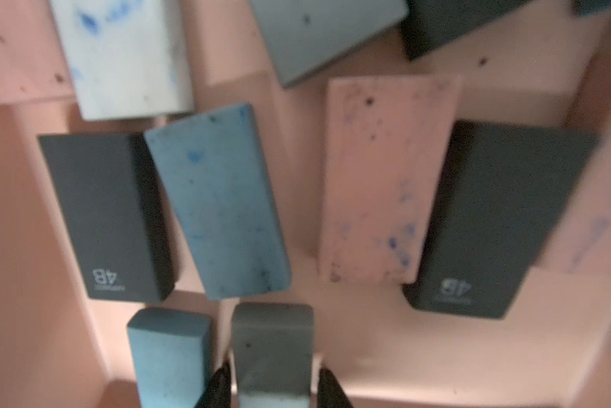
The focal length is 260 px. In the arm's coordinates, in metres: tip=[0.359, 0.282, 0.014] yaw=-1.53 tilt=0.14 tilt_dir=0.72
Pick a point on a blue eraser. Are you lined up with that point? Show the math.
Blue eraser: pixel (169, 370)
Where the gripper would land: (279, 381)
Gap right in the picture ≈ -0.036 m
Gap up in the picture ≈ 0.011 m
Picture right, in the arm's axes = (cos(yaw), sin(yaw)) = (cos(-1.53), sin(-1.53)) = (0.041, -0.999)
Picture up, in the arm's axes = (-sin(yaw), cos(yaw)) = (0.999, 0.041)
Move = gap right × picture right + gap up × picture up = -0.036 × (0.041, -0.999) + 0.011 × (0.999, 0.041) = (0.010, 0.036) m
Goal = tip + move = (0.359, 0.282) + (0.010, 0.036) = (0.369, 0.318) m
Length of the move = √(0.010² + 0.036²) = 0.037 m
Lined up (within 0.02 m)? 0.037 ≥ 0.02, so no
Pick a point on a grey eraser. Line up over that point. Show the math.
Grey eraser: pixel (272, 362)
Where the gripper would land: (279, 381)
Gap right in the picture ≈ -0.001 m
Gap up in the picture ≈ 0.017 m
Picture right, in the arm's axes = (cos(yaw), sin(yaw)) = (cos(-1.53), sin(-1.53)) = (0.041, -0.999)
Picture up, in the arm's axes = (-sin(yaw), cos(yaw)) = (0.999, 0.041)
Move = gap right × picture right + gap up × picture up = -0.001 × (0.041, -0.999) + 0.017 × (0.999, 0.041) = (0.017, 0.002) m
Goal = tip + move = (0.359, 0.282) + (0.017, 0.002) = (0.376, 0.284) m
Length of the move = √(0.017² + 0.002²) = 0.017 m
Already lined up (within 0.02 m)? 0.017 < 0.02, so yes
